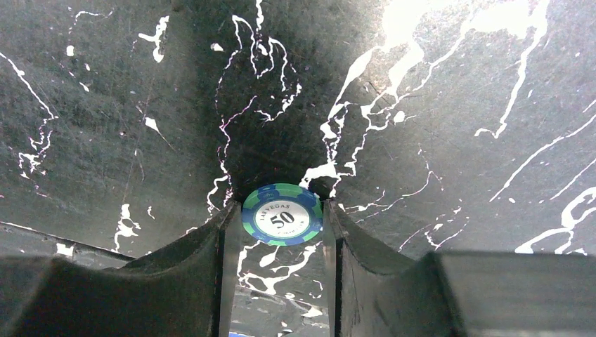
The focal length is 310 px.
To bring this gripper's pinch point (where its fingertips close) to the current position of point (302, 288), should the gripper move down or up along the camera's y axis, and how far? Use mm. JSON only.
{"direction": "down", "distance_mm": 59}

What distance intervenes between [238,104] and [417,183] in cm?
8.8

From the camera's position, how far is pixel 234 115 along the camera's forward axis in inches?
4.68

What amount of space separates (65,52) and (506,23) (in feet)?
0.48

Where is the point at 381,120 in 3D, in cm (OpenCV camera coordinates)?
(3.3, -2.0, 12.0)

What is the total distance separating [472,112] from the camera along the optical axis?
11.8 centimetres

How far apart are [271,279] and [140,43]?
148mm

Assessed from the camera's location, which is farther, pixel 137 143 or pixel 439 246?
pixel 439 246

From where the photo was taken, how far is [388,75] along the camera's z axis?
0.357ft

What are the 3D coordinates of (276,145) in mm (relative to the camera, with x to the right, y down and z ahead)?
(-9, -11, 128)

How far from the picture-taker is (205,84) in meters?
0.11

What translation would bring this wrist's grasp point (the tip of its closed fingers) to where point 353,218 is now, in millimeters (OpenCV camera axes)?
(36, 7, 7)

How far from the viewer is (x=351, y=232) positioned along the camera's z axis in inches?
3.94

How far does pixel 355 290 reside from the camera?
2.90 inches

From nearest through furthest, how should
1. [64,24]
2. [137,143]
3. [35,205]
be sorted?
[64,24] < [137,143] < [35,205]

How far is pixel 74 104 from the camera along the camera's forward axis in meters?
0.12

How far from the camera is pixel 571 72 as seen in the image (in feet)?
0.35

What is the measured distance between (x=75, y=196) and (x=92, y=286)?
12.9 cm

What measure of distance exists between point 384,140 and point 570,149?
3.19 inches

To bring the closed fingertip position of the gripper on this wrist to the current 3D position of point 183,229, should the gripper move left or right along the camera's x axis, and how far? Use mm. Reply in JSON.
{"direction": "left", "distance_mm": 53}

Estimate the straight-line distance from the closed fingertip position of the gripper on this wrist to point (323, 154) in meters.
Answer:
0.04

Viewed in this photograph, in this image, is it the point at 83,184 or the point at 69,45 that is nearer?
the point at 69,45

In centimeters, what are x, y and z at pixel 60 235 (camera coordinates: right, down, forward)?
(-13.1, 3.5, 16.6)

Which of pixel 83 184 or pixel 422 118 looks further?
pixel 83 184

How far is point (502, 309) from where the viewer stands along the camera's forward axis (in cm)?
3.0

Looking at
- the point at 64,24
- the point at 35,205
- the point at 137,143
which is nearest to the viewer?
the point at 64,24
